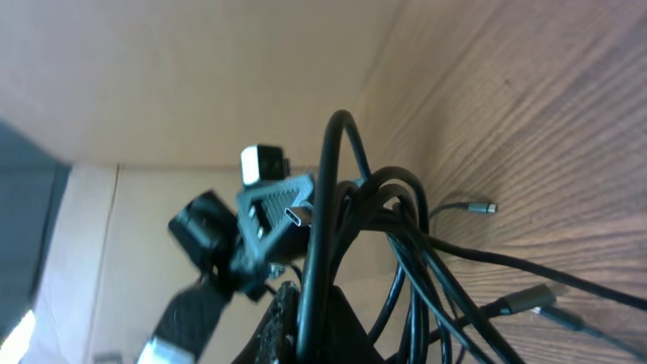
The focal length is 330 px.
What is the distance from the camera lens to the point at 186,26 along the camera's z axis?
50.3cm

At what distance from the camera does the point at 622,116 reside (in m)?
0.212

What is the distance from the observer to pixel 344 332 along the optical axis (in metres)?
0.065

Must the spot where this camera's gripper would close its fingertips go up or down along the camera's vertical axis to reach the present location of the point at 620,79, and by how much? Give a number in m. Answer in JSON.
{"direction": "up", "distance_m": 0.101}

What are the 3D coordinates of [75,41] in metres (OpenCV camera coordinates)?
(-0.387, -0.218, 0.512)

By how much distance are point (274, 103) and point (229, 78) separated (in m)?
0.119

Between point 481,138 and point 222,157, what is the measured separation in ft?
2.482

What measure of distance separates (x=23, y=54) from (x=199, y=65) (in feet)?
0.897

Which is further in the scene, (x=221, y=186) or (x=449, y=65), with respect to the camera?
(x=221, y=186)

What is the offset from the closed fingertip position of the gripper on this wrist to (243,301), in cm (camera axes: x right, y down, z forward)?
(-22.1, 31.2, 83.9)

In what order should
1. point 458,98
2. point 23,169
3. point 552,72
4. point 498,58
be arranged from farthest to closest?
point 23,169 > point 458,98 > point 498,58 > point 552,72

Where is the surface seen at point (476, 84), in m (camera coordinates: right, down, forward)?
(0.165, -0.102, 0.346)

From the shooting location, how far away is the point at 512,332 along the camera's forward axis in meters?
0.309

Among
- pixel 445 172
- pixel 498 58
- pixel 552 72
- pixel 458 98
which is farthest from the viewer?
pixel 445 172

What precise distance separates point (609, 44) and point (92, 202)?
117.1 cm

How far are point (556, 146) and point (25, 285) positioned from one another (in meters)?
3.618

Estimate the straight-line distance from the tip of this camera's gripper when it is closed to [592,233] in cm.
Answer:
23.9

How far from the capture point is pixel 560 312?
25.9 cm

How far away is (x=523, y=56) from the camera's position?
28.6 cm

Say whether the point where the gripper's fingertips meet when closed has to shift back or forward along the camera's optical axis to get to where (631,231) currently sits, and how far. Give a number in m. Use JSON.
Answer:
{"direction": "forward", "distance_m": 0.115}

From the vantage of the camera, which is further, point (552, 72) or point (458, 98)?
point (458, 98)

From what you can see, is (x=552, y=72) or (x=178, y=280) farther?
(x=178, y=280)

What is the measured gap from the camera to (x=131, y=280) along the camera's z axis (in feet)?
2.976

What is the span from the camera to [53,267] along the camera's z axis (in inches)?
34.90

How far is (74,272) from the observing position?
891mm

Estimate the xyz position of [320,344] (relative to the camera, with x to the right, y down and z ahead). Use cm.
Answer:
(0.0, 3.4, 6.7)

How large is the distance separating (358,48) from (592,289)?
48.1cm
